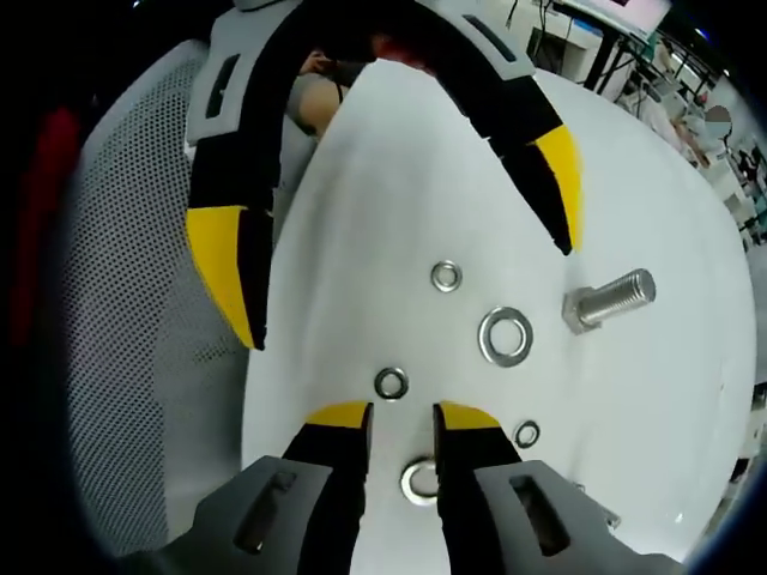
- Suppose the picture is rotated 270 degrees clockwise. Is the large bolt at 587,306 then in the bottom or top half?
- Top
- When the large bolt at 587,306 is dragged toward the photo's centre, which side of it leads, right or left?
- Left
